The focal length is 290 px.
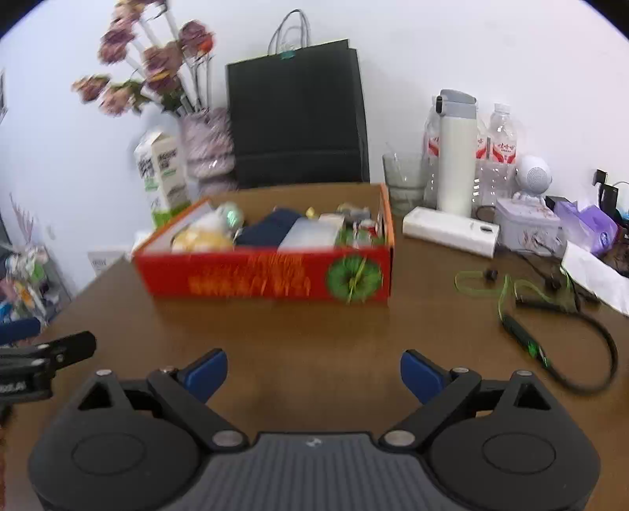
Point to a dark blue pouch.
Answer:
(267,232)

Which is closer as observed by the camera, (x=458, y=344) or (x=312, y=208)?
(x=458, y=344)

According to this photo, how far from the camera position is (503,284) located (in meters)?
0.32

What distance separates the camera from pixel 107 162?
75.3 centimetres

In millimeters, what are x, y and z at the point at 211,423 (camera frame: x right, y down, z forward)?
(-25, 33, 60)

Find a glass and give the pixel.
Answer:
[405, 181]

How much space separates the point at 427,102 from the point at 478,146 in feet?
0.44

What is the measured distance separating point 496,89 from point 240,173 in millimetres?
556

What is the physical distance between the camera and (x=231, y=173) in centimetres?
58.1

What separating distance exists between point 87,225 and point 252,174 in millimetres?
950

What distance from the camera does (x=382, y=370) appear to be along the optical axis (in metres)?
0.25

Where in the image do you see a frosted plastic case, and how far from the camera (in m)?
(311, 236), 0.368 m

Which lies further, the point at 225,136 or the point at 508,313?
the point at 225,136

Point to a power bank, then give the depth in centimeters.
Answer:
(450, 232), 39.5 centimeters

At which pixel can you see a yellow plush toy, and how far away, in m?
(201,240), 0.389 m

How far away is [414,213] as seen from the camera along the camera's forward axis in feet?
1.48

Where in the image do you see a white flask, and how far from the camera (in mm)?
(456, 157), 396 mm

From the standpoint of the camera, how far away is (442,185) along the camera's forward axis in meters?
0.44

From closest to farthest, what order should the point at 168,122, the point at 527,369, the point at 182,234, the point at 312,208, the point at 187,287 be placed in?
the point at 527,369 < the point at 187,287 < the point at 182,234 < the point at 312,208 < the point at 168,122

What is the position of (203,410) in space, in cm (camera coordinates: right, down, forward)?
(-2.9, 3.2, 6.6)

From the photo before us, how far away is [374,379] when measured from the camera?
239 mm

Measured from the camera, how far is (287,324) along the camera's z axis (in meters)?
0.31

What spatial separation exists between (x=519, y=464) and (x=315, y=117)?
0.53 metres
